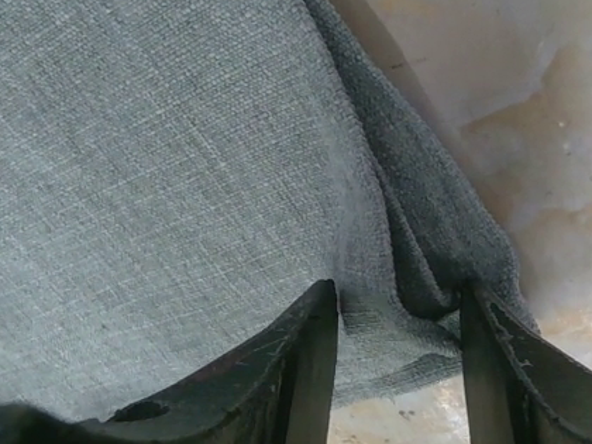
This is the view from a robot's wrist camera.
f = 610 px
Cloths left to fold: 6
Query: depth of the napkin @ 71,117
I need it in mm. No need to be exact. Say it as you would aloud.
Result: One hundred fifty-seven millimetres.
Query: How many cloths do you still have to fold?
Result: I still have 6 cloths to fold.
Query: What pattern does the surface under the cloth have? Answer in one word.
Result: Marbled
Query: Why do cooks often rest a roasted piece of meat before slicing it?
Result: Resting helps the meat keep more of its juices when it is cut.
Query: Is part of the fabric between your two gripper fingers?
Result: Yes, a bunched edge of the fabric is between my gripper fingers.
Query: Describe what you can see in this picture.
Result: Two dark gripper fingers are at the folded corner of a grey-green woven cloth lying on a beige marbled surface.
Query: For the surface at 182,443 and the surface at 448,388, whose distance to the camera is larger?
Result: The surface at 448,388.
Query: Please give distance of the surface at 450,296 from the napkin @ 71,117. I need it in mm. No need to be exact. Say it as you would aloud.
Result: One hundred millimetres.
